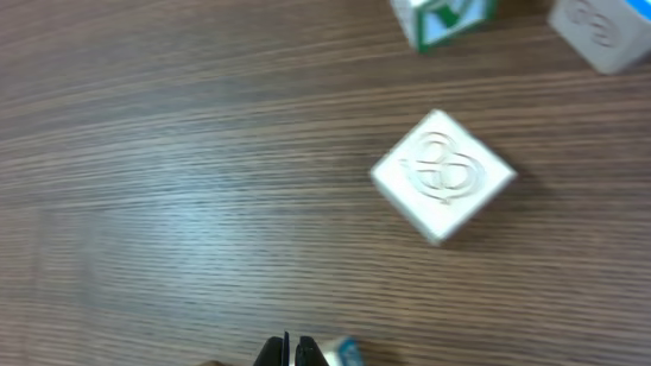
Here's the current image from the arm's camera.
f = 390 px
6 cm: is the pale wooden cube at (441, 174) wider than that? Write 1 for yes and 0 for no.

0

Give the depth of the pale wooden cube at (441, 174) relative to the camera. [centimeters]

11.8 cm.

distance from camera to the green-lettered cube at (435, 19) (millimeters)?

Its depth is about 139 mm.

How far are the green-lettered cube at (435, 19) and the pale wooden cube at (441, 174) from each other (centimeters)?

About 6.2 cm apart.

